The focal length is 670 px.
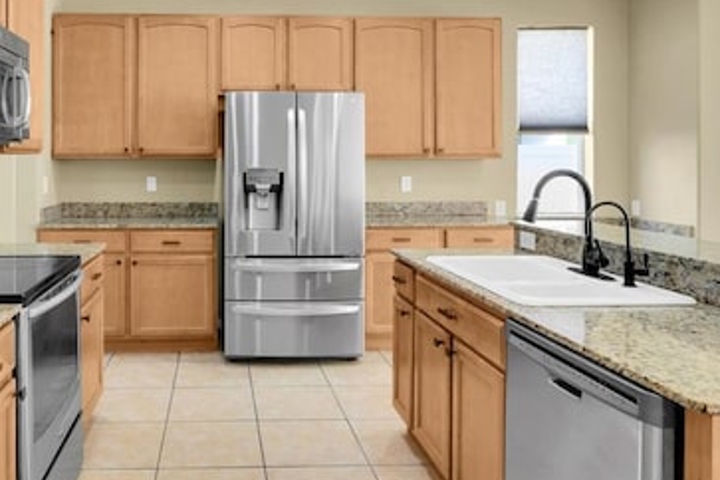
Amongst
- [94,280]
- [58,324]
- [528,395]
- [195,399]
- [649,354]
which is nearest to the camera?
[649,354]

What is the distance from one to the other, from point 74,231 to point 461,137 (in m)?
2.80

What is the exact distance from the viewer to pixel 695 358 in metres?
1.60

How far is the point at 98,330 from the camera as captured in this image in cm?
311

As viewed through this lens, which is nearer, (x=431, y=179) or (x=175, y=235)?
(x=175, y=235)

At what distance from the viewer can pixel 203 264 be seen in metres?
4.38

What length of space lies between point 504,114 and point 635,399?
13.6 ft

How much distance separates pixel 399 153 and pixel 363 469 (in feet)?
8.25

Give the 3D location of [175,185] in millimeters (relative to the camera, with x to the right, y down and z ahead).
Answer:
(-1392, -410, 4872)

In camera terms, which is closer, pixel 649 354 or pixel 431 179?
pixel 649 354

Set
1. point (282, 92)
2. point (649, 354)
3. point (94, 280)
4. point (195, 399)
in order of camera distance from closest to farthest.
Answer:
point (649, 354), point (94, 280), point (195, 399), point (282, 92)

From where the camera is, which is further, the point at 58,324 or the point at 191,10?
the point at 191,10

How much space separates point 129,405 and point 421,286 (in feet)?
5.75

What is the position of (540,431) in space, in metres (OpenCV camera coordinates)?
(0.45, 0.49, 1.86)

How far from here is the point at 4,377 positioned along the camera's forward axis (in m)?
1.77

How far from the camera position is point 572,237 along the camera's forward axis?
285cm

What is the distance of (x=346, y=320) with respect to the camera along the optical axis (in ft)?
14.4

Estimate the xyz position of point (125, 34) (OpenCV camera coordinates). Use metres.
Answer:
(-1.63, -1.44, 4.40)

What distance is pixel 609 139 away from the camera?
5.56 metres

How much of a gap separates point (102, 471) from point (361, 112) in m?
2.60

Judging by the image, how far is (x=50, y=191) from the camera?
445cm

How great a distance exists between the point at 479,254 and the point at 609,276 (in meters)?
0.67

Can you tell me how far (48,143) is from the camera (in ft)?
14.2
